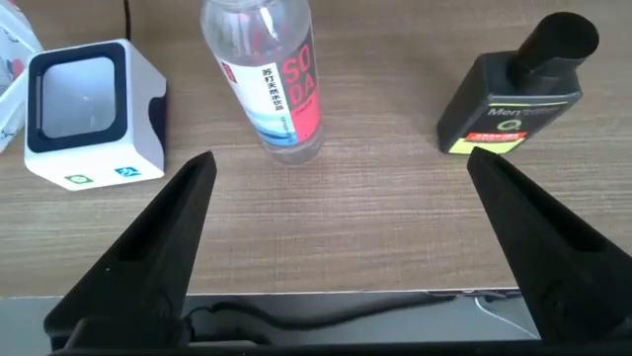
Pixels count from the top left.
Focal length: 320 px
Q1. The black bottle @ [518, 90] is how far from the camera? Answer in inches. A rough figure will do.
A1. 7

